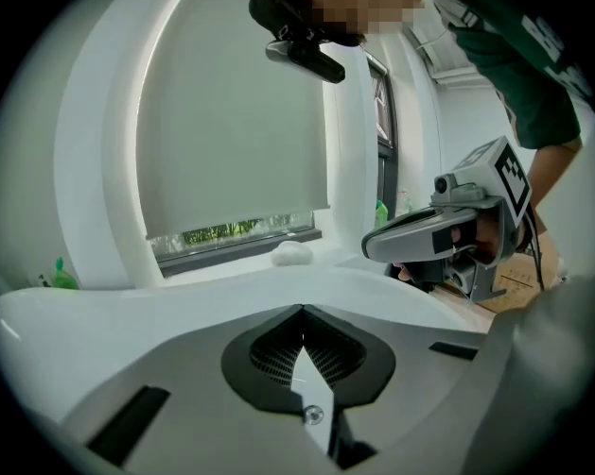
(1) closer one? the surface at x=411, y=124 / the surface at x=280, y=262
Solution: the surface at x=280, y=262
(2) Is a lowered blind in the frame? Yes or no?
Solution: yes
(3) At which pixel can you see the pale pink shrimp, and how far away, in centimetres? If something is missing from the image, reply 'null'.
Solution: null
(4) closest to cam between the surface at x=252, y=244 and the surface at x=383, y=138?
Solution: the surface at x=252, y=244
